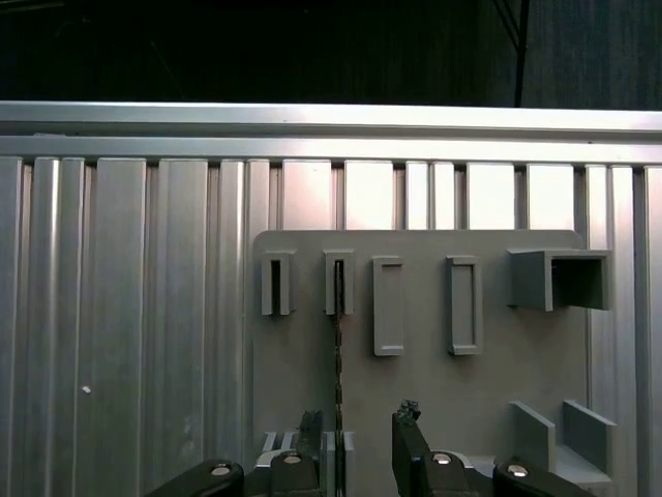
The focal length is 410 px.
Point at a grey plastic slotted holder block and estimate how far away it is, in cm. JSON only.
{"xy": [532, 361], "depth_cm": 25.6}
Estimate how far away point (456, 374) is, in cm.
25.4
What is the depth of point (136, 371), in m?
0.255
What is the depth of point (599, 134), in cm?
26.8
